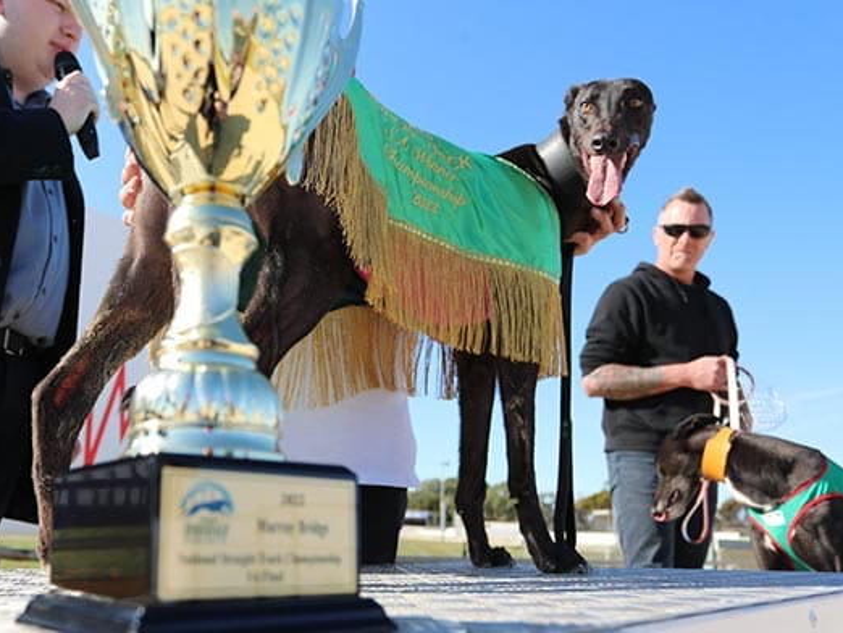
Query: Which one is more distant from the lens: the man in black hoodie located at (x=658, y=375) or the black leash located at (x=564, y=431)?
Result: man in black hoodie
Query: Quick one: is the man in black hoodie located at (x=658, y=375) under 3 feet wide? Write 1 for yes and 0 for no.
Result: 1
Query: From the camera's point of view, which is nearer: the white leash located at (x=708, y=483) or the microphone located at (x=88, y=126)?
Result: microphone
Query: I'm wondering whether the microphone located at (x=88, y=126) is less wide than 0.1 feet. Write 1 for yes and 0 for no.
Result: 0
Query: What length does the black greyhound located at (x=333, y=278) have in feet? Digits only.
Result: 3.5
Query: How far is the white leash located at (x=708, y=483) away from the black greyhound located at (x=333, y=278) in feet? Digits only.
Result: 5.8
